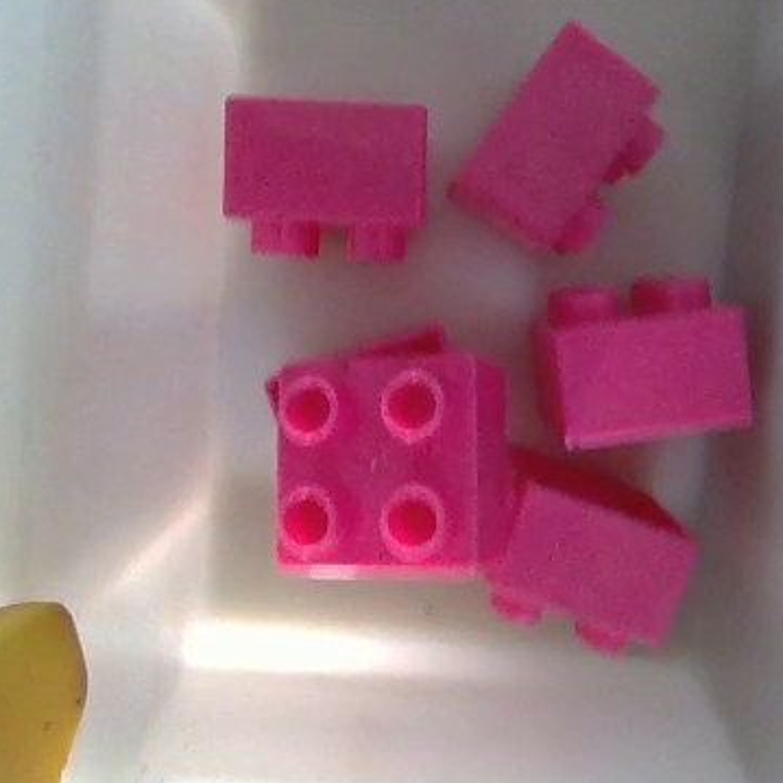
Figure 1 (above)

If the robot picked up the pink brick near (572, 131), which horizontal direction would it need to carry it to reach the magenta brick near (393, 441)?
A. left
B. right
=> A
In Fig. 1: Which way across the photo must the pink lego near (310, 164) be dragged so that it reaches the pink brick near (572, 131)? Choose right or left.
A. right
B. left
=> A
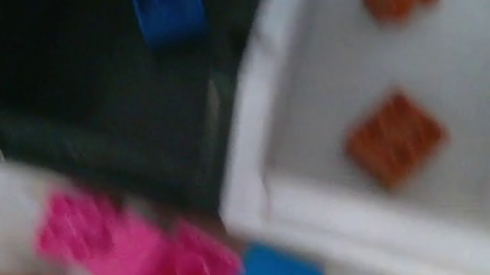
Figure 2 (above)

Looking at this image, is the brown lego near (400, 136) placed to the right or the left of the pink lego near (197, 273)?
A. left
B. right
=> B
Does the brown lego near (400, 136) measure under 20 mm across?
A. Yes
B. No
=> B
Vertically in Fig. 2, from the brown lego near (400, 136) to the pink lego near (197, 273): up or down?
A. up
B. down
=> B
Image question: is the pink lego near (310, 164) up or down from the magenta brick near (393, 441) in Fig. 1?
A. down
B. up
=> B
